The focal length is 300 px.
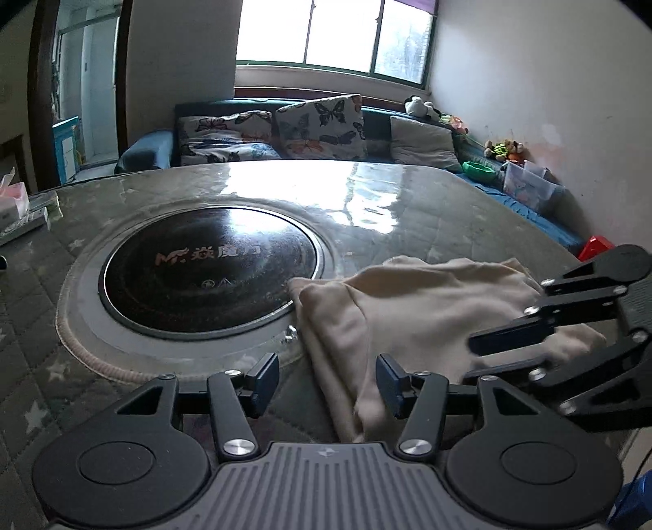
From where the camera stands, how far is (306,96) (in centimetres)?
212.2

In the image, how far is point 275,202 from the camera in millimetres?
409

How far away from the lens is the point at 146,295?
0.233 meters

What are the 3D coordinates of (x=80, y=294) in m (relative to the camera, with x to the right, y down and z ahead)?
(-0.235, 0.007, 0.215)

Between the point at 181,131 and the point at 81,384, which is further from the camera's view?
the point at 181,131

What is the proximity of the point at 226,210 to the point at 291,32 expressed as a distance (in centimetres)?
276.9

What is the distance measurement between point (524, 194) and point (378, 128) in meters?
1.179

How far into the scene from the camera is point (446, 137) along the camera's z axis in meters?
2.114

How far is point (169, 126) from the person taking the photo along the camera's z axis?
5.327 feet

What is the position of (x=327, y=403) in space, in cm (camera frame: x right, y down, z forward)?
(0.0, 7.1, 17.6)

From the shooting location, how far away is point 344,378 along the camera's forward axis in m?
0.174

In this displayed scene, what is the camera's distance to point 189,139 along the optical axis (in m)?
1.527

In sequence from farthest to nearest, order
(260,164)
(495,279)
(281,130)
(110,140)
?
(110,140) > (281,130) > (260,164) > (495,279)

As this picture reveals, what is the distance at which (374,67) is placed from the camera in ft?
7.962

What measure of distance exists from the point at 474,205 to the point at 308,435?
0.537 metres

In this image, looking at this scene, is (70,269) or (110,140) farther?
(110,140)

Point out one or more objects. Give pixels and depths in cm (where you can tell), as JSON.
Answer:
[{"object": "red stool", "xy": [596, 247]}, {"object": "dark round hob", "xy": [208, 265], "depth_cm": 27.8}, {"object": "cream garment", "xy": [411, 310], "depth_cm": 21.8}]

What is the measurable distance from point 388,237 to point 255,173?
0.290 m
